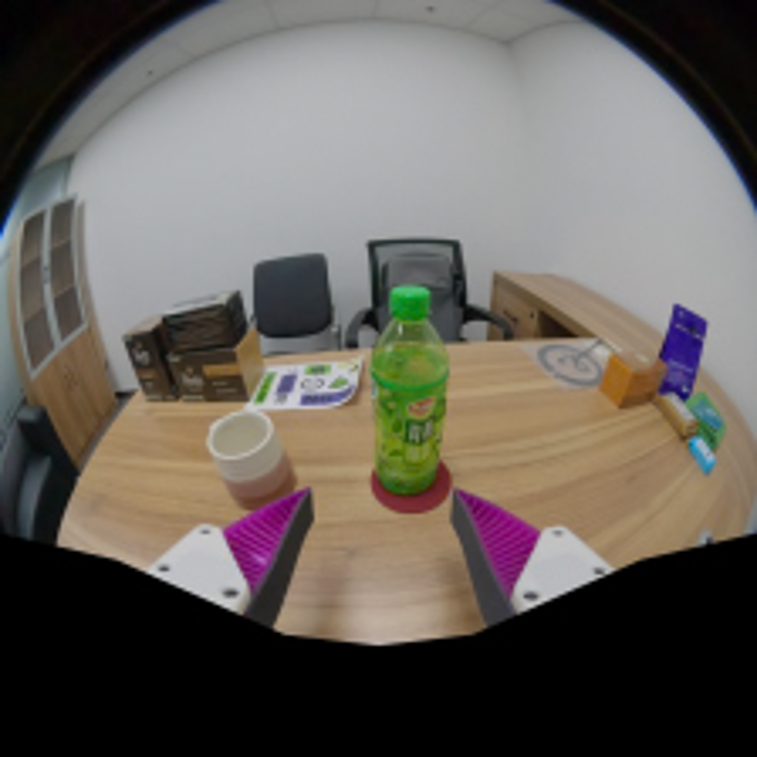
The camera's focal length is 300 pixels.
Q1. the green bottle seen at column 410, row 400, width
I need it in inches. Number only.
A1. 2.2

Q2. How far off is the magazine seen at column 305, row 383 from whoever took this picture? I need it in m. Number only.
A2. 0.492

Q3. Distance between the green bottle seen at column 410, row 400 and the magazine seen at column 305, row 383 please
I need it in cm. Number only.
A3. 30.9

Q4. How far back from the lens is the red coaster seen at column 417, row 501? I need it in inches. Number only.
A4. 11.1

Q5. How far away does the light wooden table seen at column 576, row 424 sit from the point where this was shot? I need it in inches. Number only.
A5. 14.3

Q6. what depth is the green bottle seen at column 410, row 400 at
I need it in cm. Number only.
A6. 22.1

